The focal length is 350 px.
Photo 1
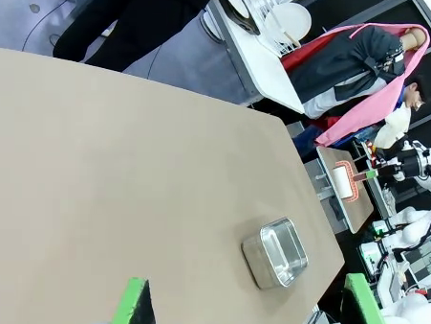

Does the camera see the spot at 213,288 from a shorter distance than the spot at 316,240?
yes
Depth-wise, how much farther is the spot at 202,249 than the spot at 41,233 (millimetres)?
215 mm
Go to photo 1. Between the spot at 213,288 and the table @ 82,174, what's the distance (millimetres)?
278 mm
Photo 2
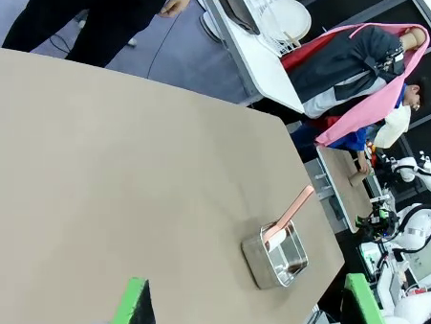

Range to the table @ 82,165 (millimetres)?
448 mm
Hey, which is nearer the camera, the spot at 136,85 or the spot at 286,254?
the spot at 136,85
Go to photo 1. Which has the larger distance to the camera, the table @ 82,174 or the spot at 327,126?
the spot at 327,126
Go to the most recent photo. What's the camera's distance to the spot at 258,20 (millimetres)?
1712 mm
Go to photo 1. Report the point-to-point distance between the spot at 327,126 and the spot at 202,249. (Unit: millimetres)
1801 mm
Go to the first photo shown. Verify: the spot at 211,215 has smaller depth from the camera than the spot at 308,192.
yes
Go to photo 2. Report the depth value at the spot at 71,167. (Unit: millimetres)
430 mm
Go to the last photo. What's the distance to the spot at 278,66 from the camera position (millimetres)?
1743 mm
